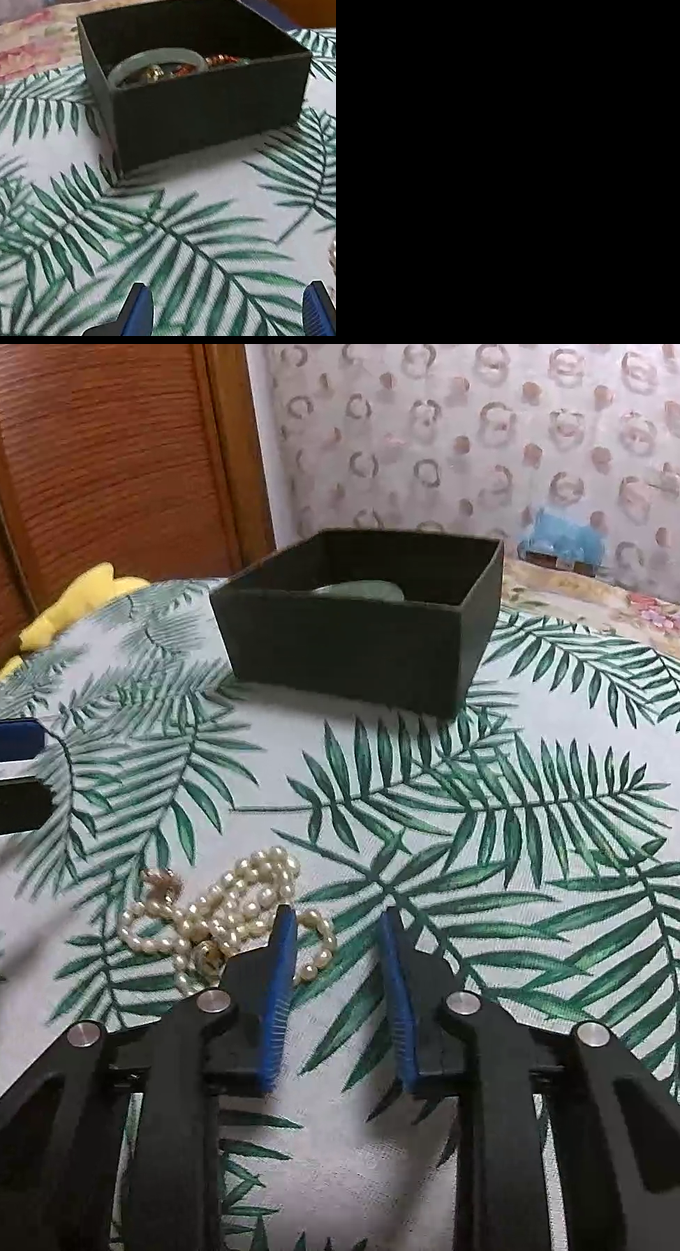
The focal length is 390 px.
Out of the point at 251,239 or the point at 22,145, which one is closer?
the point at 251,239

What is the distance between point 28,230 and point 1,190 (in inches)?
1.62

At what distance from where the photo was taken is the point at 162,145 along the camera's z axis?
9.12 inches

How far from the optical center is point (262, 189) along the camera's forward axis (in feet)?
0.717

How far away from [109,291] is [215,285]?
50 millimetres

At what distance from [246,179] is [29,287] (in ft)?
0.442

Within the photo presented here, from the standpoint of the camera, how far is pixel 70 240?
0.199 m

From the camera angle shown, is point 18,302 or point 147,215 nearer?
point 18,302

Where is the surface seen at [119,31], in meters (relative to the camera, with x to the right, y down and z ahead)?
(-0.041, -0.109, 0.298)

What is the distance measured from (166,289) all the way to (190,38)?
22.1 cm

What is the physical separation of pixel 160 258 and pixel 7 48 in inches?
44.73

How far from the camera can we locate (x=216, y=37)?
1.063ft

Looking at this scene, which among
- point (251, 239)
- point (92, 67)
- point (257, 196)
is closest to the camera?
point (251, 239)

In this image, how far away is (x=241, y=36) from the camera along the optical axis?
11.83 inches

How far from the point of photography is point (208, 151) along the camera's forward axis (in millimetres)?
244

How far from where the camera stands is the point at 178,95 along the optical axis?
0.691 feet

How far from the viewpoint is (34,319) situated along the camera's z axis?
166mm

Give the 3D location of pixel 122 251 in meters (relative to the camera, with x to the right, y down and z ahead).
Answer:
(-0.023, 0.041, 0.192)

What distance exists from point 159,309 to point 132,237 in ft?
0.142

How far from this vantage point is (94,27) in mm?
289

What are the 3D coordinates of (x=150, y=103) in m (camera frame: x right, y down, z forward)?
(-0.010, -0.034, 0.208)

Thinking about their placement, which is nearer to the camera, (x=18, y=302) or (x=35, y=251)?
(x=18, y=302)

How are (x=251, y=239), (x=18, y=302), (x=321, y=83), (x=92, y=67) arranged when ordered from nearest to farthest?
(x=18, y=302) → (x=251, y=239) → (x=92, y=67) → (x=321, y=83)
